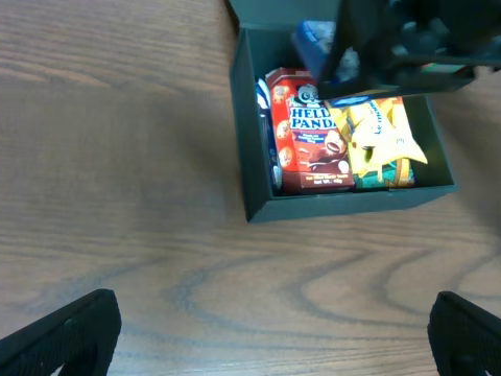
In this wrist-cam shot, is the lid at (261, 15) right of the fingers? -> no
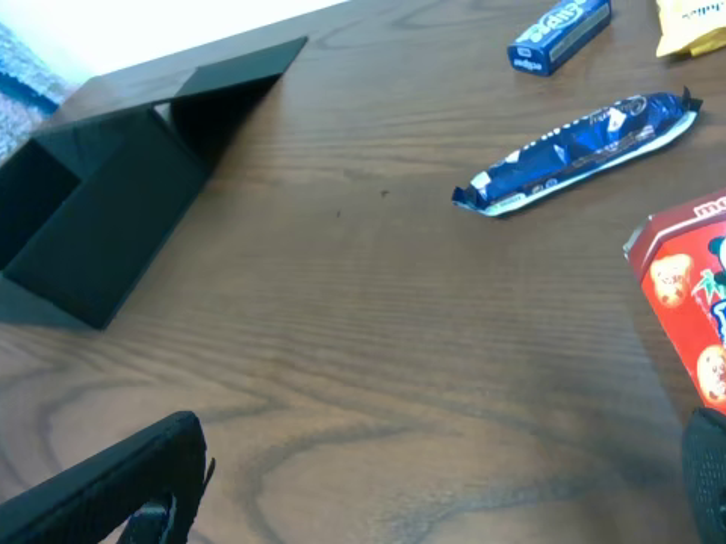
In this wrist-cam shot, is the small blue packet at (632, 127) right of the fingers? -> yes
